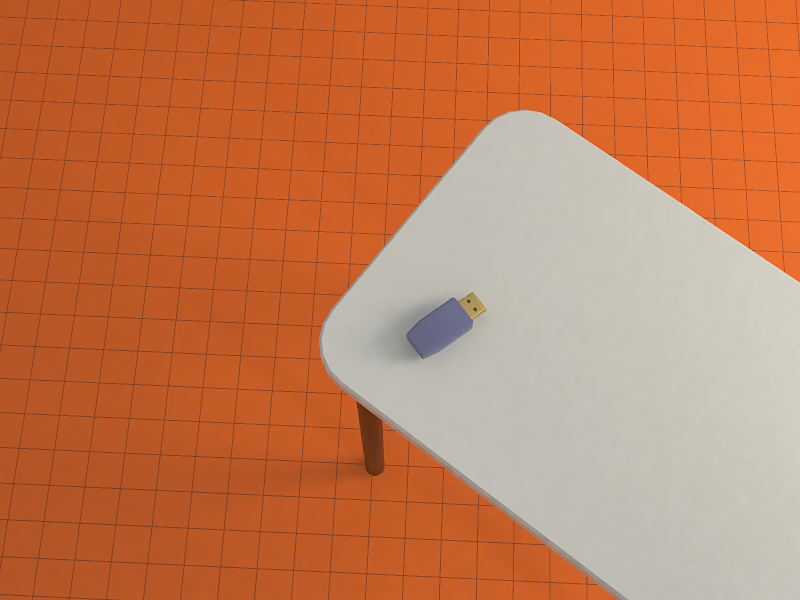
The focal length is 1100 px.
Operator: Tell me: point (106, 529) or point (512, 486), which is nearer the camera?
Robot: point (512, 486)
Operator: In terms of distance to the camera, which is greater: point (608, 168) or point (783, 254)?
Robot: point (783, 254)
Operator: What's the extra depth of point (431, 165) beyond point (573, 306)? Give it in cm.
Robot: about 24.8 cm
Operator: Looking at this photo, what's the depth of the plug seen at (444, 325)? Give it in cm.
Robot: about 37.4 cm
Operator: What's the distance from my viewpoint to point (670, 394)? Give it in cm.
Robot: about 37.4 cm
